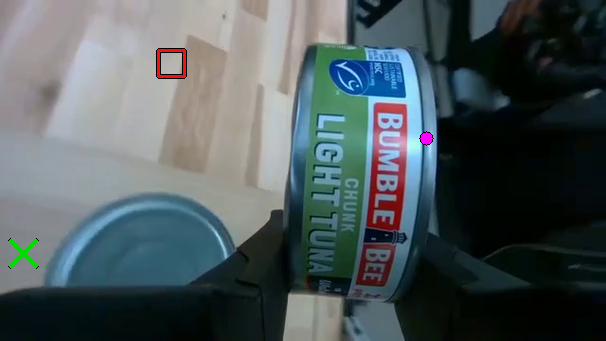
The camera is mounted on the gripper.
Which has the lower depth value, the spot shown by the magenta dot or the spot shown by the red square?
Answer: the spot shown by the magenta dot
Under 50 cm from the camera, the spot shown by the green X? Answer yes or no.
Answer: yes
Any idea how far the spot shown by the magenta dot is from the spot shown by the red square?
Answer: approximately 33.4 cm
